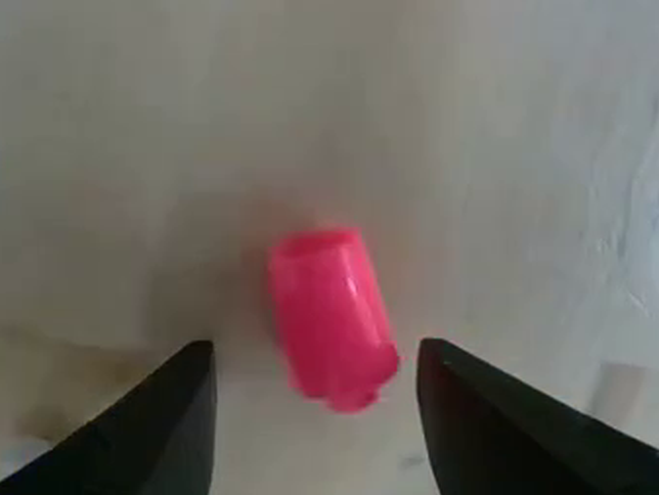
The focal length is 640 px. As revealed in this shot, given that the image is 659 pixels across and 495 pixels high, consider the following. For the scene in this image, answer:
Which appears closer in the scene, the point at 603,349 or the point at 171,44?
the point at 171,44

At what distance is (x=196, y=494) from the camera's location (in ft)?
0.279

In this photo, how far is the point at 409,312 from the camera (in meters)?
0.117

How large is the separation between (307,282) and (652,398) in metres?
0.083

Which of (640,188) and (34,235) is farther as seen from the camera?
(640,188)

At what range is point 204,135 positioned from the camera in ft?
0.325

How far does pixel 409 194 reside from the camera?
0.111 meters

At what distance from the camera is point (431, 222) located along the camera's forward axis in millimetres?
114

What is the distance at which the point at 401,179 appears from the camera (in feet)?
0.362

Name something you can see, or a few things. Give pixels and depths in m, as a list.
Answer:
- small pink cap (333, 317): 0.103 m

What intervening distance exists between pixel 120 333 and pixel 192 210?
2.4cm

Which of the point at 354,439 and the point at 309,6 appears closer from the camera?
the point at 309,6

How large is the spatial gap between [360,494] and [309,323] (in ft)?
0.138

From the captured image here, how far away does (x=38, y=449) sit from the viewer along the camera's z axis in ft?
0.339

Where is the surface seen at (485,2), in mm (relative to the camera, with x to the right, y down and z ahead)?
(25, -40, 107)

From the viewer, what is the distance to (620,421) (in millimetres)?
137

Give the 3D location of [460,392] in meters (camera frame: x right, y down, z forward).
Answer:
(0.018, 0.020, 0.090)

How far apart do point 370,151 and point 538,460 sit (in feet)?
0.183
